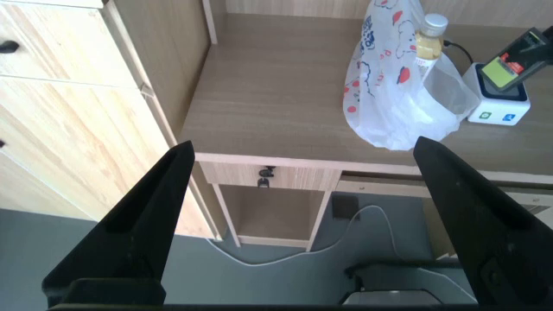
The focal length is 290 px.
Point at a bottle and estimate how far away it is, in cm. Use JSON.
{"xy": [433, 28], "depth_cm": 46.6}
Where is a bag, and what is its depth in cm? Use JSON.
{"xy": [398, 111], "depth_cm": 47.4}
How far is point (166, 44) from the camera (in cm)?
51.0
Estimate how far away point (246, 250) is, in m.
1.14
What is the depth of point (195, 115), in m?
0.58
